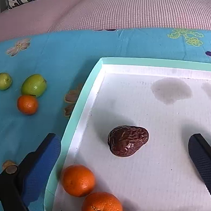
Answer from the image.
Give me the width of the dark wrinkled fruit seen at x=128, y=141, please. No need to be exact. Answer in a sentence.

The real width of the dark wrinkled fruit seen at x=128, y=141 is roughly 44 mm.

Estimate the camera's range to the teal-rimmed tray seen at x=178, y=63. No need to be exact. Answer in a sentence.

The range from the camera to the teal-rimmed tray seen at x=178, y=63 is 237 mm.

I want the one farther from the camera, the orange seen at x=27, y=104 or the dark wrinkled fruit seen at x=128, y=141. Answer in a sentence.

Between the dark wrinkled fruit seen at x=128, y=141 and the orange seen at x=27, y=104, the one that lies farther from the camera is the orange.

